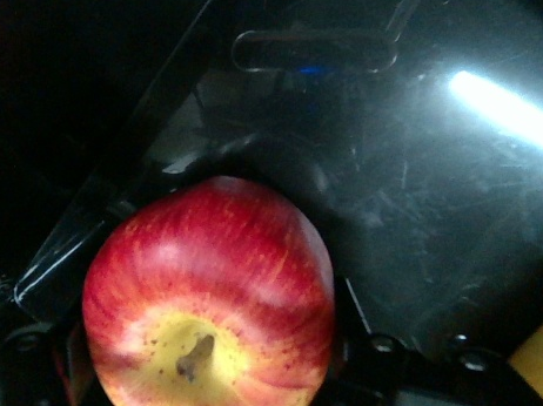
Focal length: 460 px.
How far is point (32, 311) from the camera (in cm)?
19.2
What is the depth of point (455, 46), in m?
0.15
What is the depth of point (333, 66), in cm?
15.4
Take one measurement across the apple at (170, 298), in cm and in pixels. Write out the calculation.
Physical size ≈ 6.7 cm
Endpoints: (82, 298), (334, 298)
Apparent size = 334 - 82 = 252 px
